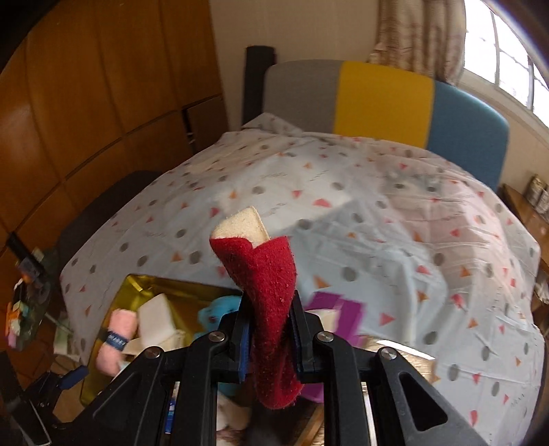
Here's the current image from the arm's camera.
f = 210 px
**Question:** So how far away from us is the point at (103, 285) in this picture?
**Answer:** ~38.0 centimeters.

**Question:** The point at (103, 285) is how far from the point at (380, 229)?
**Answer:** ~66.5 centimeters.

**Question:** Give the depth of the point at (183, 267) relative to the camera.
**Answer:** ~39.0 centimeters.

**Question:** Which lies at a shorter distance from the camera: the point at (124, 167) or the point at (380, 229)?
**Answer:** The point at (380, 229).

